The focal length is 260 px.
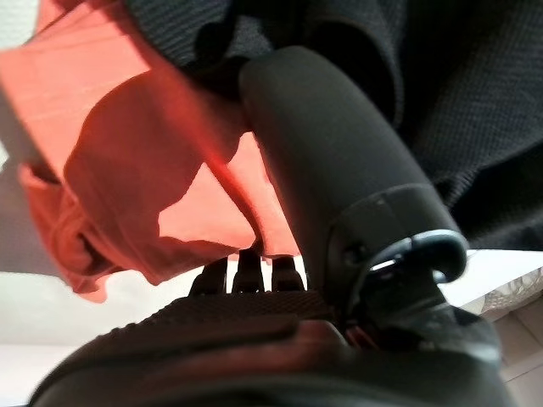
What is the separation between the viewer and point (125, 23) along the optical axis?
107 millimetres

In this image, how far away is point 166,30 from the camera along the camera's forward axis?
10.5 cm
